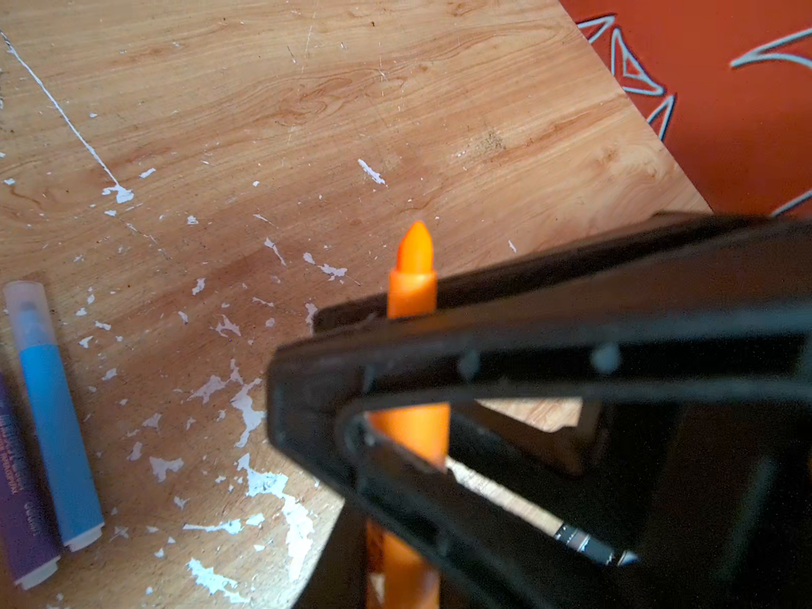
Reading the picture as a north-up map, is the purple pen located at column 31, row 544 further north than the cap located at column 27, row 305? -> No
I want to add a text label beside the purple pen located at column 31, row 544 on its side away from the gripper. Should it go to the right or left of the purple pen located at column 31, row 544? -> Left
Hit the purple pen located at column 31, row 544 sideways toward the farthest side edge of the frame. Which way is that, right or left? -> Right
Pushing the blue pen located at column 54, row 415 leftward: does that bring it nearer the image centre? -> No
